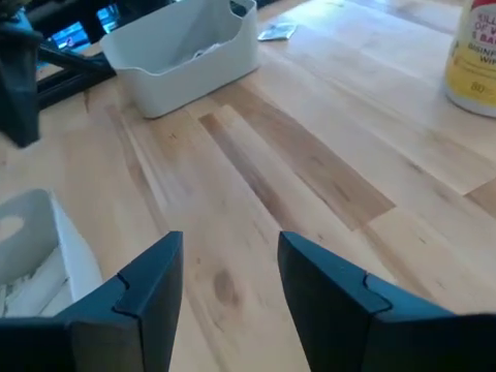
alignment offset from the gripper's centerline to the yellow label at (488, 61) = Right: 0.223 meters; up: 0.056 meters.
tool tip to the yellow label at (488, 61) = 0.301 meters.
